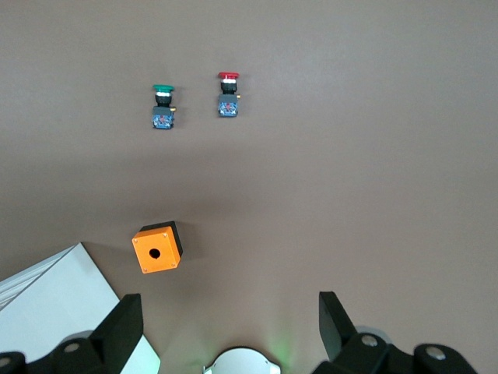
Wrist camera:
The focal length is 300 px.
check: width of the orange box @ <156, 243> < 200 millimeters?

yes

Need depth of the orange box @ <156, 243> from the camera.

589 millimeters

